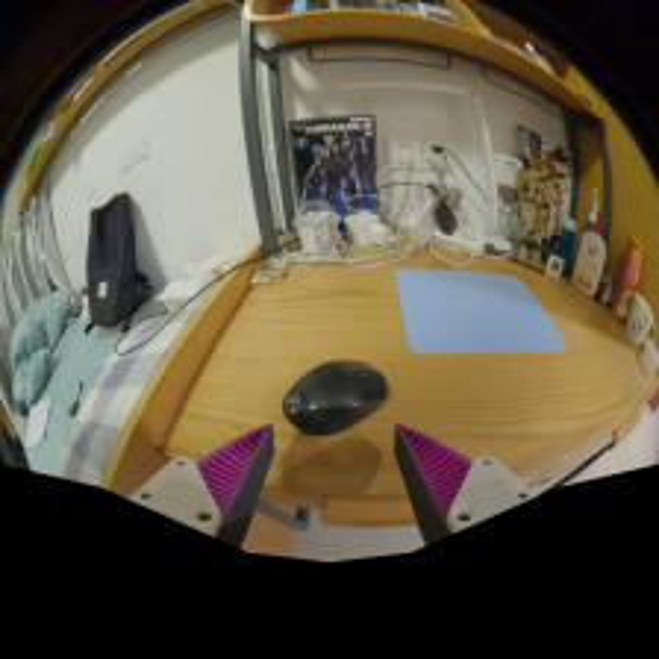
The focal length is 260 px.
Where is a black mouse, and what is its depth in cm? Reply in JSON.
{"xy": [333, 395], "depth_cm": 21.7}
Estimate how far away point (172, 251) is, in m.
0.77
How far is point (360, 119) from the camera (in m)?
0.42
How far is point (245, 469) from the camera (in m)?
0.10
